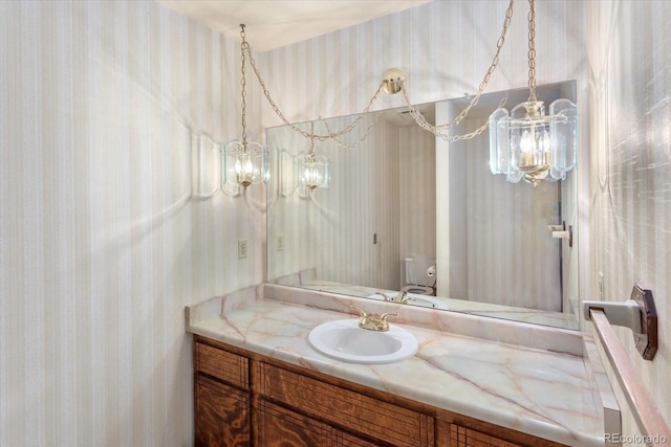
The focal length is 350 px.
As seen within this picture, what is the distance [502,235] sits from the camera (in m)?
1.54

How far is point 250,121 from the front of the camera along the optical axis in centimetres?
218

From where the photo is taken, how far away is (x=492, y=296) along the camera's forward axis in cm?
159

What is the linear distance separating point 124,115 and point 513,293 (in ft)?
6.21

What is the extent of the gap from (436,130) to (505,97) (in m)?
0.31

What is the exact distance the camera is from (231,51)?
204cm

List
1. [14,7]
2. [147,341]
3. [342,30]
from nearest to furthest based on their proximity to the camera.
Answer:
[14,7] < [147,341] < [342,30]

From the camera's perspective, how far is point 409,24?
5.77ft

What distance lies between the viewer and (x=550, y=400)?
1079mm

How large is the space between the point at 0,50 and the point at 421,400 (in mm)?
1850

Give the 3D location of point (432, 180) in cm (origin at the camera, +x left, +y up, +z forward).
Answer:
(-47, 21, 169)

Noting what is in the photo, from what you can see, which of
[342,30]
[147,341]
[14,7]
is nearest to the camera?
[14,7]

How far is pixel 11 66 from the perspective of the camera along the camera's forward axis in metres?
1.23

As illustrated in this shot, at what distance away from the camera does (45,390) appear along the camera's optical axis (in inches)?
51.7

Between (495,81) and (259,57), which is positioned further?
(259,57)

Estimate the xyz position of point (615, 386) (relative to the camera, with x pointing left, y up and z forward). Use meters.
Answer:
(-0.73, -0.42, 0.91)

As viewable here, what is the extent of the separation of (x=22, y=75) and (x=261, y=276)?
58.5 inches

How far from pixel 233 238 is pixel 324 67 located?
3.72 ft

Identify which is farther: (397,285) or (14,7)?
(397,285)

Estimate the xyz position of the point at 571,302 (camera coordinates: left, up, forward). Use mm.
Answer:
(-970, -323, 1438)

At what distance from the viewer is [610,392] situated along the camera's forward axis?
3.09ft

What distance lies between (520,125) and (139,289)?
5.78 ft

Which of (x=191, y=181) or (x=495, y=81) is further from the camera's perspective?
(x=191, y=181)
